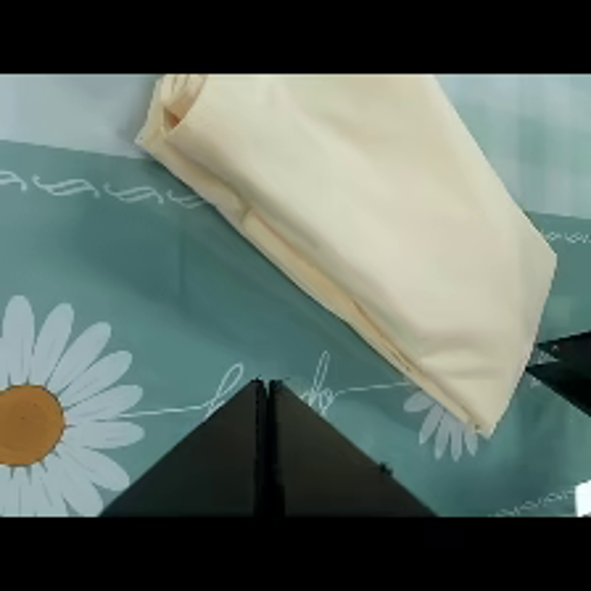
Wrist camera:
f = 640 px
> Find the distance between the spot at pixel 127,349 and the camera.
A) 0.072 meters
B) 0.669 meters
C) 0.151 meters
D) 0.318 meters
D
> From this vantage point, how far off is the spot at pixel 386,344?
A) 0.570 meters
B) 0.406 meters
B
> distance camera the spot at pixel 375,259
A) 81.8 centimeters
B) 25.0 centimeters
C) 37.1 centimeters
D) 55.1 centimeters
C
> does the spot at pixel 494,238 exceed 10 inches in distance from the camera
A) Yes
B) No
A
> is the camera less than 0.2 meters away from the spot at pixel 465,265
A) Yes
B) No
B
